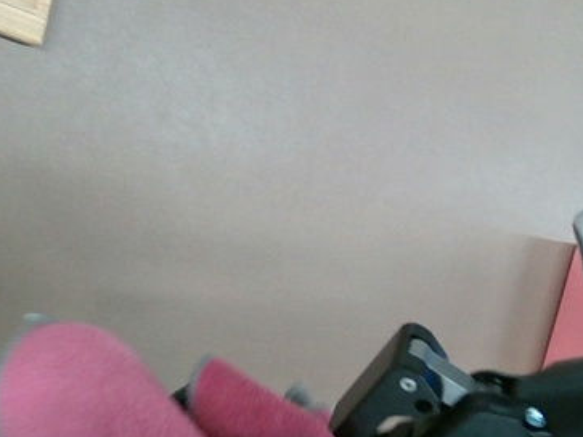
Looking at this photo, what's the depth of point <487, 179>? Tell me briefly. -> Point <487, 179> appears at a camera distance of 31.8 in.
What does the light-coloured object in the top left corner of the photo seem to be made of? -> Pale wood
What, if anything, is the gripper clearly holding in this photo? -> The gripper isn't clearly holding anything.
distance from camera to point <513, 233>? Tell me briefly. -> The picture puts point <513, 233> at a depth of 33.9 in.
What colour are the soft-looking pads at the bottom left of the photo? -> The pads are bright pink.
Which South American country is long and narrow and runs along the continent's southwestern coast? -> Chile
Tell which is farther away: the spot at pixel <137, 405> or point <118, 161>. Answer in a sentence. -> Out of the spot at pixel <137, 405> and point <118, 161>, the one further from the camera is point <118, 161>.
